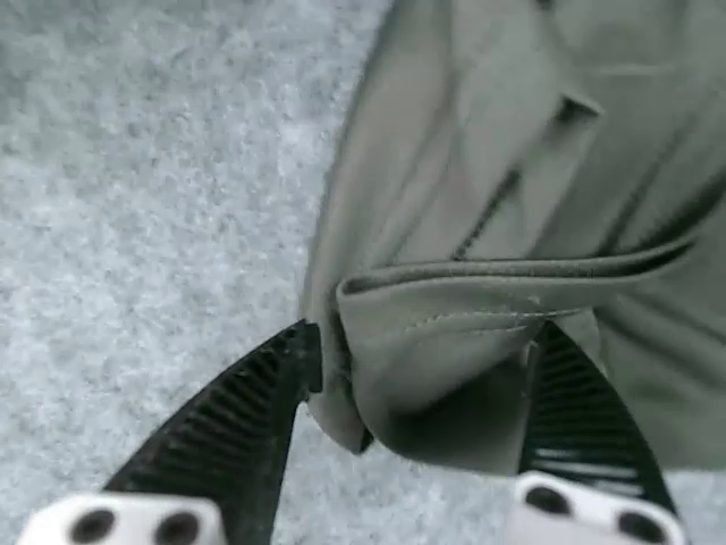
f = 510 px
point [125, 60] distance from lens - 12 centimetres
shallower of point [228, 124] and point [168, 392] - point [228, 124]
point [238, 134] z-depth - 12 centimetres
direct distance point [313, 191]–point [589, 242] - 7 centimetres
